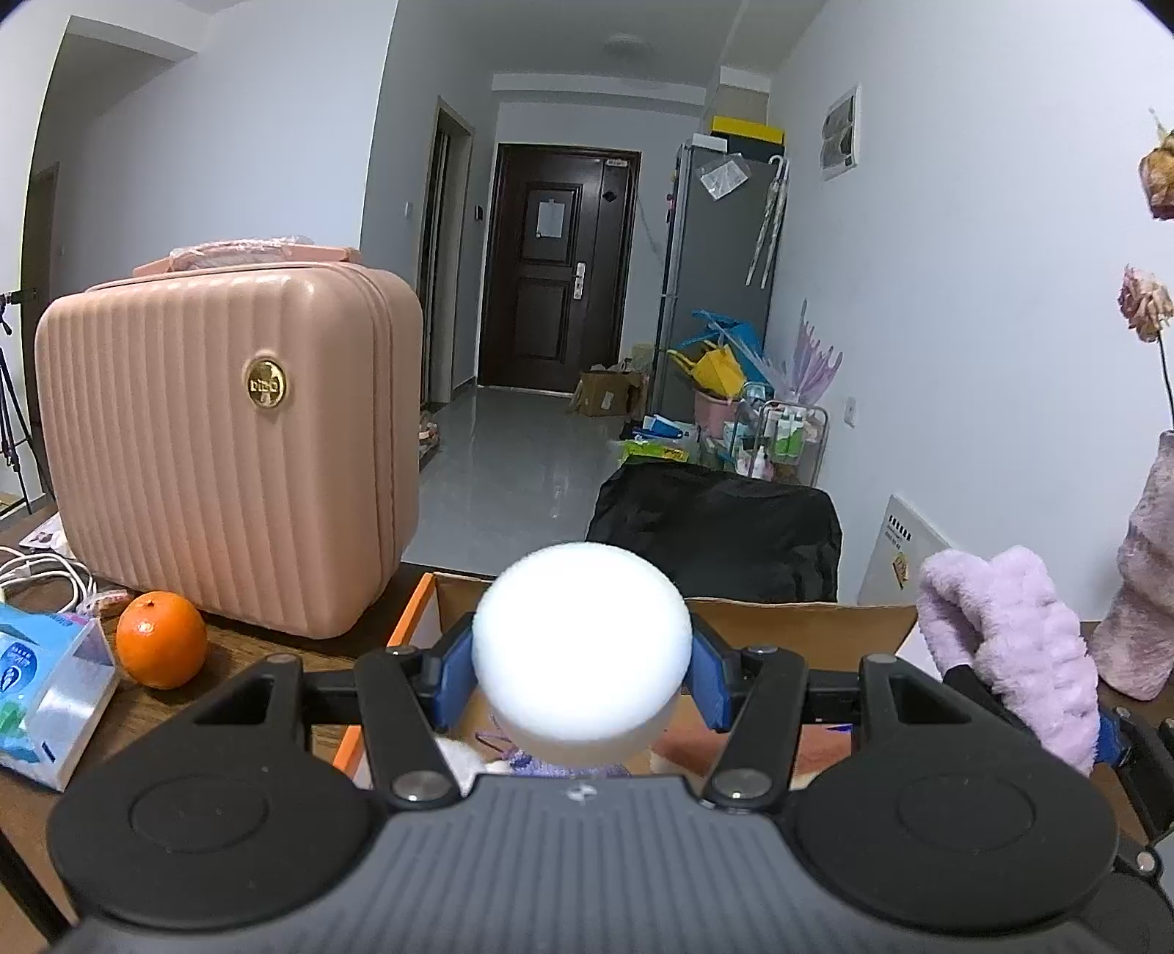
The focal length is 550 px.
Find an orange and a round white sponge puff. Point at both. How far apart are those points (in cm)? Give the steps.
Orange: at (162, 641), depth ~ 24.1 cm
Round white sponge puff: at (582, 650), depth ~ 11.4 cm
Difference in the image plane ~ 25.1 cm
Depth difference = 24.1 - 11.4 = 12.7 cm
Distance = sqrt(difference in the image plane**2 + depth difference**2) = sqrt(25.1**2 + 12.7**2) = 28.1 cm
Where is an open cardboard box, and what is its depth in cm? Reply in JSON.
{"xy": [793, 624], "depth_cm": 31.6}
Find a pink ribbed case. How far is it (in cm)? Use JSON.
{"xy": [228, 456], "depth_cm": 26.5}
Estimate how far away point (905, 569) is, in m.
1.136
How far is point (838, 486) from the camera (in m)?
1.637
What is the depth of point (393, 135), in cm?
220.3
